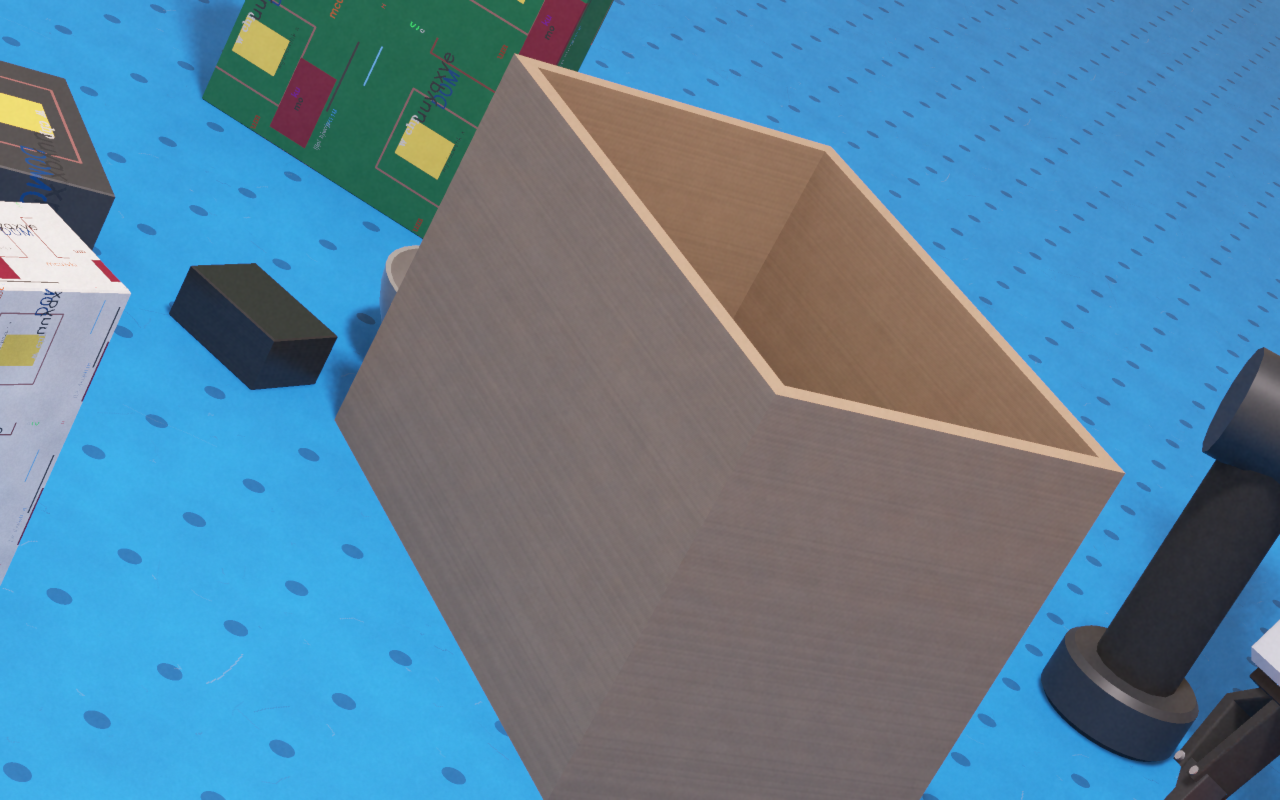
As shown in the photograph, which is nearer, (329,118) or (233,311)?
(233,311)

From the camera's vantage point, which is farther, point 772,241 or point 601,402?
point 772,241

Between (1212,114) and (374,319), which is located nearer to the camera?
(374,319)

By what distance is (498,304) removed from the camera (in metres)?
1.324

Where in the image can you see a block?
(252,325)

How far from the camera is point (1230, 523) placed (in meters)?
1.486

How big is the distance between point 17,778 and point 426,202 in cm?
69.2

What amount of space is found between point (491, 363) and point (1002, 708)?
14.86 inches

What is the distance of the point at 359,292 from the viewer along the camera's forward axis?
1.588 metres

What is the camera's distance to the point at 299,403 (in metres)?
1.435

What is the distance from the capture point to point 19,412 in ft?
3.518

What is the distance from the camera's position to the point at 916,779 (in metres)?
1.309

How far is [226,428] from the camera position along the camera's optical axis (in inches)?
54.16

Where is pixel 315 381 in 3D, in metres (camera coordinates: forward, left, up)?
(1.459, 0.170, 0.010)

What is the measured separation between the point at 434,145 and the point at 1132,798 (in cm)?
56.7

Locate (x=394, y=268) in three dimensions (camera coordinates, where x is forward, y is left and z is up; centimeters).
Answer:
(153.0, 13.5, 7.2)

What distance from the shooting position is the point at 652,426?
1201mm

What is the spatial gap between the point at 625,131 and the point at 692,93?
0.825 m
